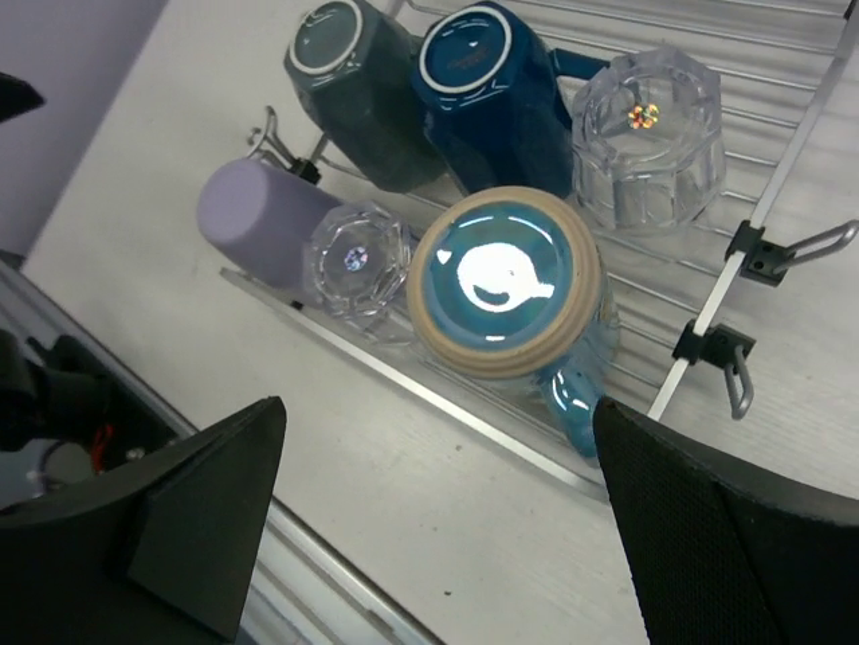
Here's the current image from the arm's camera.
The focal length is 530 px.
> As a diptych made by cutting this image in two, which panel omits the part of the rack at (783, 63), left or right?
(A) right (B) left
B
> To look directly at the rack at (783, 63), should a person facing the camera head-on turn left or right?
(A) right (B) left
B
